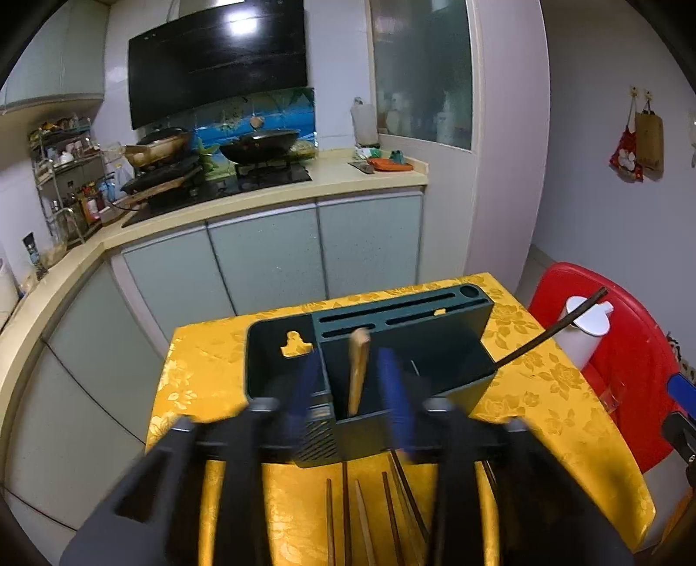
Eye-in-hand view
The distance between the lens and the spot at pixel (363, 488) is 225 mm.
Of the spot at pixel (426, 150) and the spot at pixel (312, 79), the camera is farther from the spot at pixel (312, 79).
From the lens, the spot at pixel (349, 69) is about 990 mm away.
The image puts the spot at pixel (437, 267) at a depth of 925 mm.
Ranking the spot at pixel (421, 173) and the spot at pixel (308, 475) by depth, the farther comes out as the spot at pixel (421, 173).
